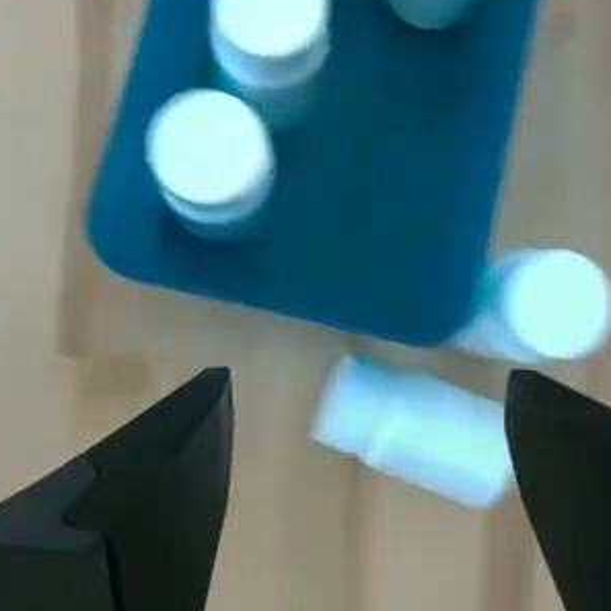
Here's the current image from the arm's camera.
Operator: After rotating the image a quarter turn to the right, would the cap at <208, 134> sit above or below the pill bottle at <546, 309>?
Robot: above
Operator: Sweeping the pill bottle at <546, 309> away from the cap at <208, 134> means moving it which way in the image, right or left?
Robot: right
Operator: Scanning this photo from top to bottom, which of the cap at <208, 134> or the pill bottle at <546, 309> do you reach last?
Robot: the pill bottle
